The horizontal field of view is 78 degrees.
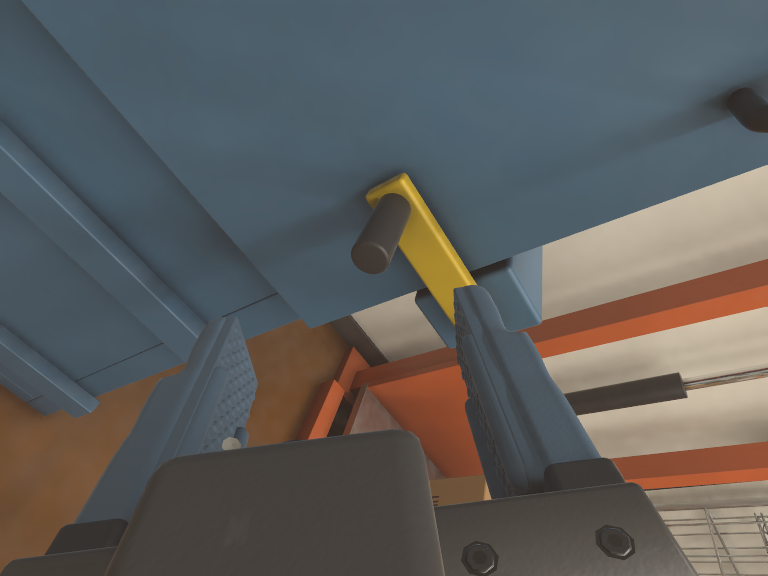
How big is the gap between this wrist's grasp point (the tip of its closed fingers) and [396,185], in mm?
152

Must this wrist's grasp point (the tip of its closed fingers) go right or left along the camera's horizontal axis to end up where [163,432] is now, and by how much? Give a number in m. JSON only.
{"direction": "left", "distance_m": 0.038}

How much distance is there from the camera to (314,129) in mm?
294

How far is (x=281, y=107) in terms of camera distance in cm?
29.1

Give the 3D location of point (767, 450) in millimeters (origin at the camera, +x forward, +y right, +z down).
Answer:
(1119, 910, 385)

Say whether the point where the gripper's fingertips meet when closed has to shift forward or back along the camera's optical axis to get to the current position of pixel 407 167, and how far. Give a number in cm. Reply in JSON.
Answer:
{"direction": "forward", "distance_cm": 13.7}

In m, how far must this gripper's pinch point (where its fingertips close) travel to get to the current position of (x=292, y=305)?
0.25

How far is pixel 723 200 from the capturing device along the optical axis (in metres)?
0.90

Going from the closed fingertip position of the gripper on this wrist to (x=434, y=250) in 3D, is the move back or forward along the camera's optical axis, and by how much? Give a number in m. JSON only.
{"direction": "forward", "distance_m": 0.151}

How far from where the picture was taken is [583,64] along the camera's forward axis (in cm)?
23.5

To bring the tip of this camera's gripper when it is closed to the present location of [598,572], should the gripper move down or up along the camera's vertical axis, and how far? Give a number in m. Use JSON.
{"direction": "down", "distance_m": 0.019}

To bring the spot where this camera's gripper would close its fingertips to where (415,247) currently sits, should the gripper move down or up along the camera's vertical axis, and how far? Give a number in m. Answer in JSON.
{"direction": "up", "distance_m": 0.043}

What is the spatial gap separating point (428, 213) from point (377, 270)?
64mm

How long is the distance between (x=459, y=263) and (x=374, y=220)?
78mm

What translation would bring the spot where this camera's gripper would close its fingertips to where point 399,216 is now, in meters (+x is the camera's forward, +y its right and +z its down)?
(0.116, 0.020, -0.058)

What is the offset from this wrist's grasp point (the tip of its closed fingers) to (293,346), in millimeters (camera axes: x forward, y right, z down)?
(1084, -227, 138)

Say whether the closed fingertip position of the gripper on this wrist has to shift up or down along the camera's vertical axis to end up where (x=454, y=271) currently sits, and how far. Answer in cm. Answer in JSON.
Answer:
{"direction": "up", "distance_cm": 2.7}

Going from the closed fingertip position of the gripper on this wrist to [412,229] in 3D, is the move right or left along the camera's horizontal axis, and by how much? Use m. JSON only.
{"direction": "right", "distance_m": 0.029}

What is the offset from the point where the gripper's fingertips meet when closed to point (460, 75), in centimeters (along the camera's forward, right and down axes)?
(9.6, 5.2, -13.1)
